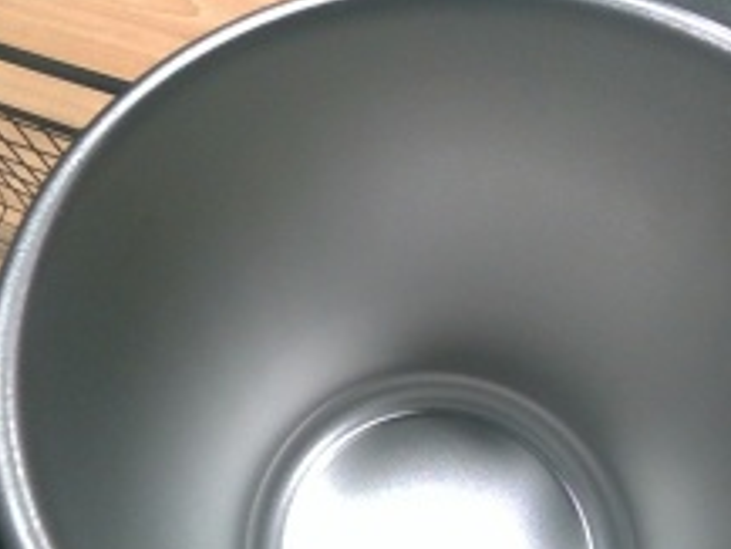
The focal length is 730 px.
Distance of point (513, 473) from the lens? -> Estimated at 12.2 centimeters.
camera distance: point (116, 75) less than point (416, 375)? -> no
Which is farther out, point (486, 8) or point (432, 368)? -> Point (432, 368) sits farther back.
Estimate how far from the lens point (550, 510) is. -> I'd say 11.7 centimeters.
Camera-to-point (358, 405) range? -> It's 12.6 centimeters away.
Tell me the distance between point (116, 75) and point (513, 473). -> The distance is about 28.7 centimeters.
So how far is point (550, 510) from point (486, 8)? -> About 7.8 centimeters, straight-line.
